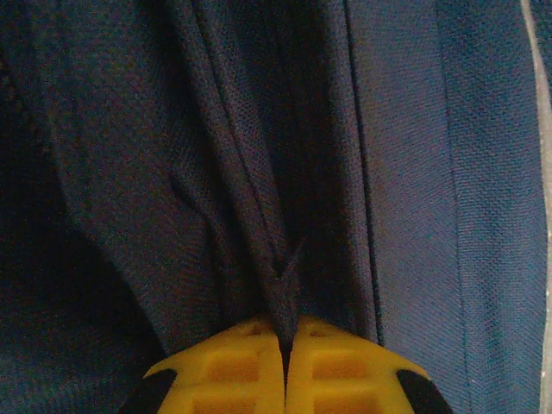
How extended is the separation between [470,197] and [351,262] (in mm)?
49

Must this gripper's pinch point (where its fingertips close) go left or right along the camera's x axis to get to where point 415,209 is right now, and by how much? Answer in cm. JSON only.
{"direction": "right", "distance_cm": 3.7}

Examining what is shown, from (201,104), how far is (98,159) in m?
0.023

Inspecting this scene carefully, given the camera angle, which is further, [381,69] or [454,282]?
[454,282]

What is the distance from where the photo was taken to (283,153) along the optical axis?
0.270ft

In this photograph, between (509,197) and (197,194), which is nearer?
(197,194)

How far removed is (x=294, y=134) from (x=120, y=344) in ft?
0.212

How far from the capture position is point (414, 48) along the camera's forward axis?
0.282 ft

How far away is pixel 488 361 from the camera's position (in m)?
0.112

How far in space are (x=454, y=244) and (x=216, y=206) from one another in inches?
2.93

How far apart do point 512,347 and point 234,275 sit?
98 mm

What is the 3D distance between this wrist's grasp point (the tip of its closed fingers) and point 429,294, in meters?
0.045

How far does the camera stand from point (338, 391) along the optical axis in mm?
59

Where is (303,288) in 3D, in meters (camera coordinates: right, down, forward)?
(0.008, 0.021, 0.090)

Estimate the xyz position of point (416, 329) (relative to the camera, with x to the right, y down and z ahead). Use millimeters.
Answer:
(40, 34, 96)

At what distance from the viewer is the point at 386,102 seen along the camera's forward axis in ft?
0.264

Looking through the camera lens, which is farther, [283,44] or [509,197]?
[509,197]

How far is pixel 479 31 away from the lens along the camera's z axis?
0.091 m

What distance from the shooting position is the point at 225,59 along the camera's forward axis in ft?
0.221

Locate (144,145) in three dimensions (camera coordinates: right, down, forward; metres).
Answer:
(-0.026, -0.013, 0.069)

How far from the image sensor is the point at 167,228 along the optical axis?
7.5 centimetres

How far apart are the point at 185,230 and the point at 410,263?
60mm

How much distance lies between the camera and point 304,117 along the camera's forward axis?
0.077m

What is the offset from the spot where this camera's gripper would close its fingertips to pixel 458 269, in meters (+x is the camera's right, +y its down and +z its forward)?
(0.056, -0.015, 0.012)
